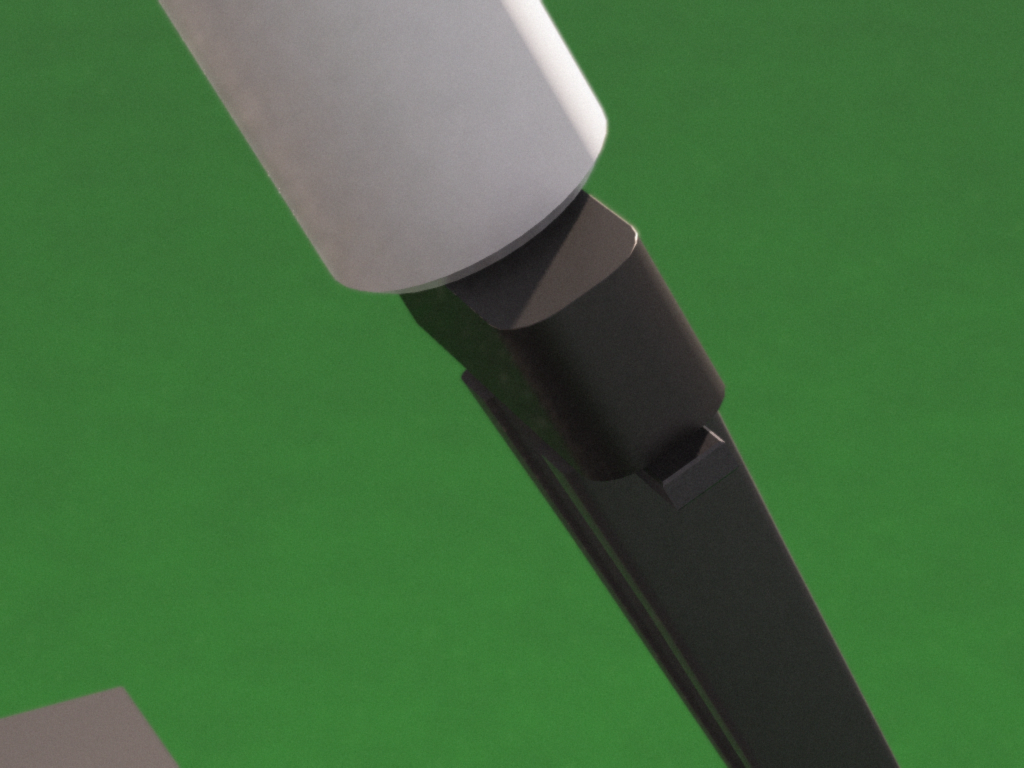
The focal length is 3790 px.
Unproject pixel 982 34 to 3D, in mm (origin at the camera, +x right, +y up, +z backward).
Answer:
(428, 318, -3445)

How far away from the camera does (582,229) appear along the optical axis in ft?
1.955

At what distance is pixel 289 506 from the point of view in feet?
9.029

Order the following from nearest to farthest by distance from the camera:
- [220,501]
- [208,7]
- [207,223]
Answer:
[208,7]
[220,501]
[207,223]

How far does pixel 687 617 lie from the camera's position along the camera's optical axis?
63.6 cm

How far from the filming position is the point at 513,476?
279.2 centimetres

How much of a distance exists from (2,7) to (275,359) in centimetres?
67.8

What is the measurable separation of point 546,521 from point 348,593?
170 millimetres

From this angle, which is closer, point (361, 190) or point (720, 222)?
point (361, 190)

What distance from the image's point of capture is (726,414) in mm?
2873

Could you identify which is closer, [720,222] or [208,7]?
[208,7]

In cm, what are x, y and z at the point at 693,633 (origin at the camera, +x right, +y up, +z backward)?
(3.1, -4.2, -63.8)

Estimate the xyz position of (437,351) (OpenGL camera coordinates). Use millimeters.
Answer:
(-58, 25, -2944)

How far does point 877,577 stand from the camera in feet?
8.819

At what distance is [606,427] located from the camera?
58.9 centimetres

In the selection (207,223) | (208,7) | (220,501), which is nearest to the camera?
(208,7)

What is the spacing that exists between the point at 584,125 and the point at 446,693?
6.464 ft

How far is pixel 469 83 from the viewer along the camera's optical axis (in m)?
0.586

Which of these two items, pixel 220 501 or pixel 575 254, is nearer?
pixel 575 254

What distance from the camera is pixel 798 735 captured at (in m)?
0.657

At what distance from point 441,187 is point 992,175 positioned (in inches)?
104.64

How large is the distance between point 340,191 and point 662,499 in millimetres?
78
